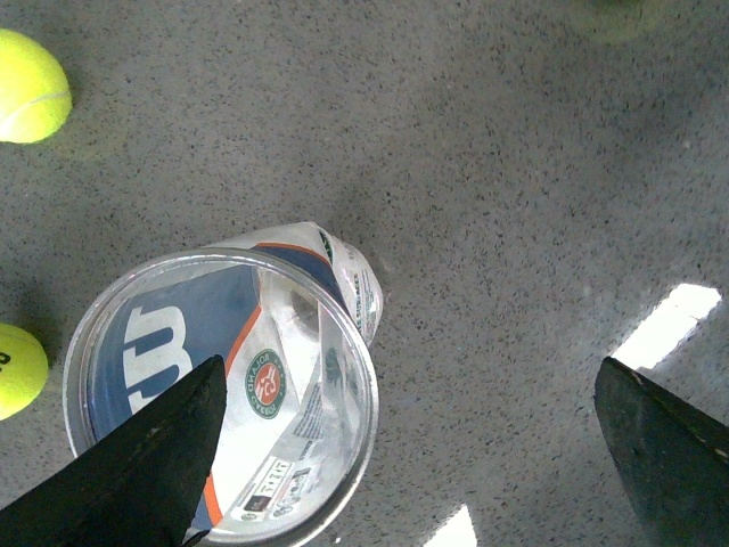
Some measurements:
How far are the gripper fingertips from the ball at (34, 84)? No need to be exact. Roughly 13 inches.
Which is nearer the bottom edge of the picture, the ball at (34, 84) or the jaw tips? The jaw tips.
